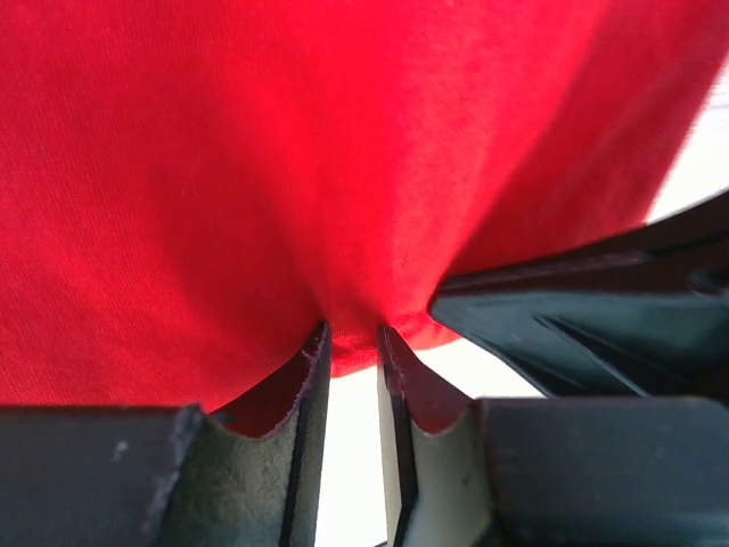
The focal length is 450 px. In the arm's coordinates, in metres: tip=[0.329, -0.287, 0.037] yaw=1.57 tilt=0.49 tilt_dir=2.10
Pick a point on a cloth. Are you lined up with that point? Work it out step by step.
Cloth: pixel (231, 173)
Going straight down, the gripper lands at: (351, 325)
Gap right in the picture: about -0.029 m
Gap up in the picture: about 0.056 m
Picture right, in the arm's axes = (cos(yaw), sin(yaw)) = (cos(1.57), sin(1.57)) = (0.001, 1.000)
Picture up, in the arm's axes = (-sin(yaw), cos(yaw)) = (-1.000, 0.001)
Move = gap right * picture right + gap up * picture up = -0.029 * (0.001, 1.000) + 0.056 * (-1.000, 0.001) = (-0.056, -0.029) m
Goal = tip + move = (0.329, -0.287) + (-0.056, -0.029) = (0.273, -0.316) m
Distance to move = sqrt((-0.056)^2 + (-0.029)^2) = 0.063 m
Lined up (within 0.02 m)? 0.063 >= 0.02, so no
